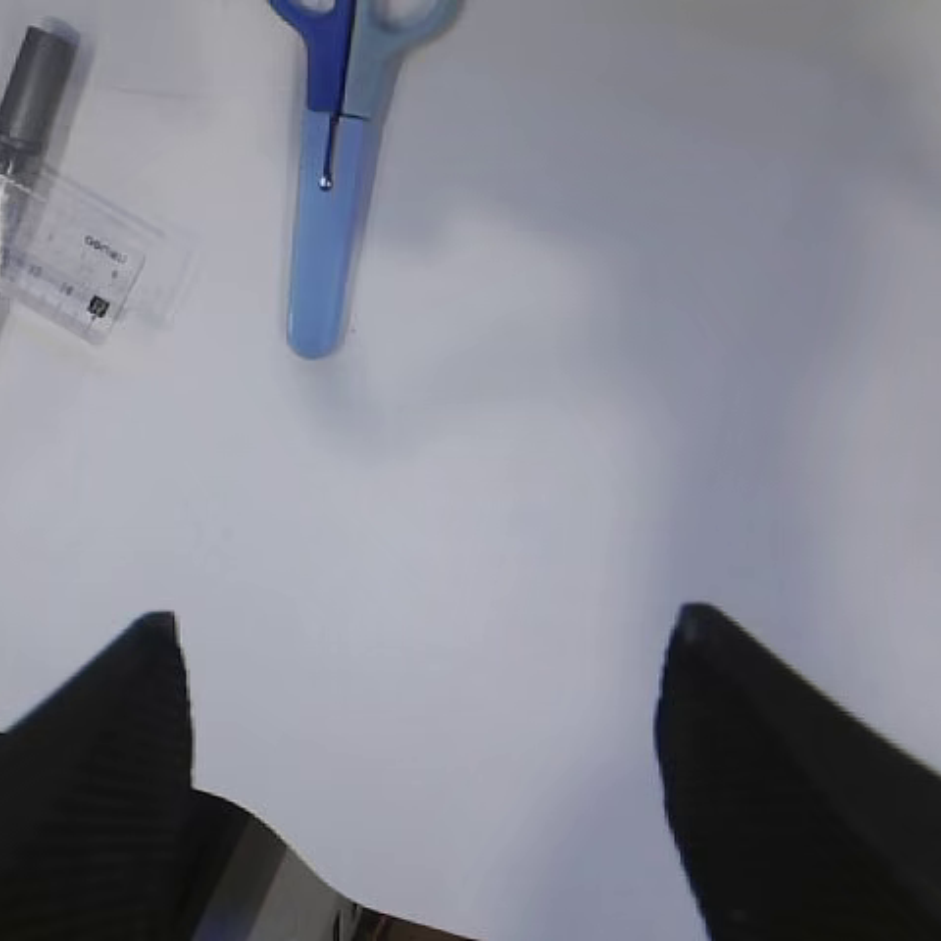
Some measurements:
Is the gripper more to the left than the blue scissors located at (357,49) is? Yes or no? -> No
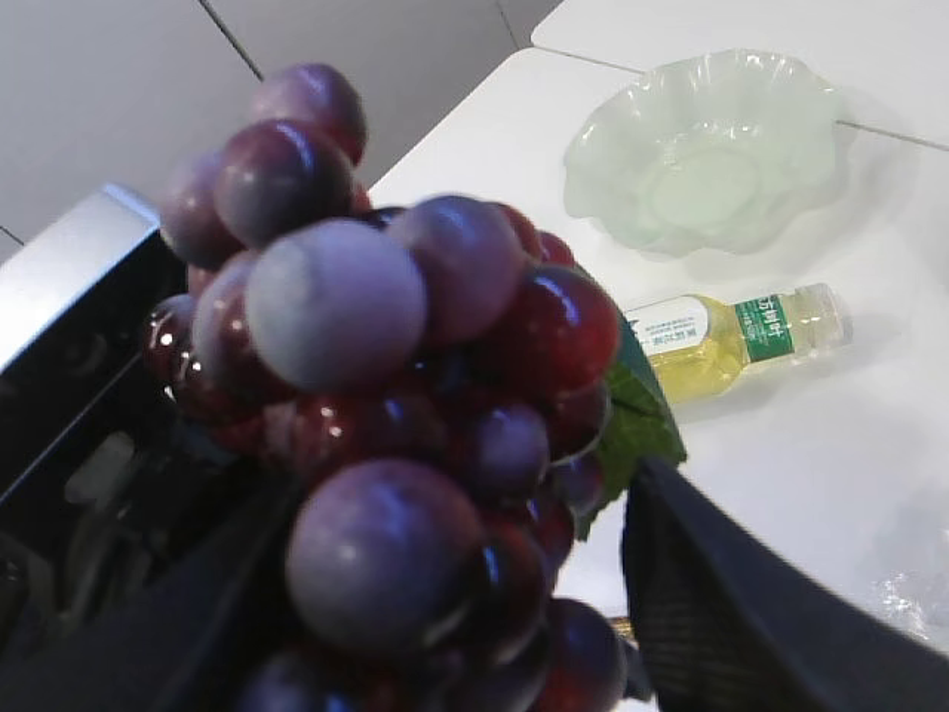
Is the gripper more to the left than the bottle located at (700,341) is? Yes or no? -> Yes
